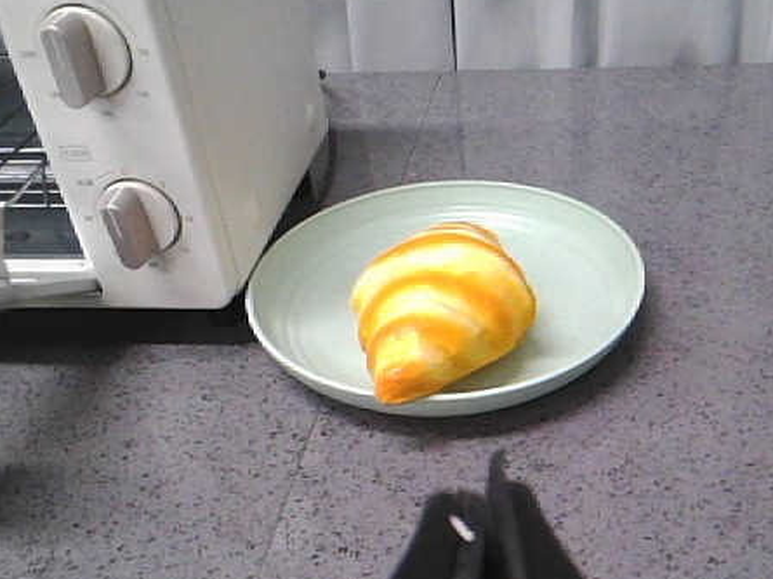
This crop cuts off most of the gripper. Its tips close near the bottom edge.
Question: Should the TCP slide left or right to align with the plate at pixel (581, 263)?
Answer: right

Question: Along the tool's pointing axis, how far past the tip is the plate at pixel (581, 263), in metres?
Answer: 0.338 m

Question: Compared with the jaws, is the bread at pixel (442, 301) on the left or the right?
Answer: left

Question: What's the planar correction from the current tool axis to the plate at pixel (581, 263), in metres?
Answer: 0.056 m right / 0.060 m down

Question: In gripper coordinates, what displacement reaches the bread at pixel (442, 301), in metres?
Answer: 0.014 m left / 0.046 m down / 0.235 m forward

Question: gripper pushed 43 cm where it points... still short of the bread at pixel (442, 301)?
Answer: no

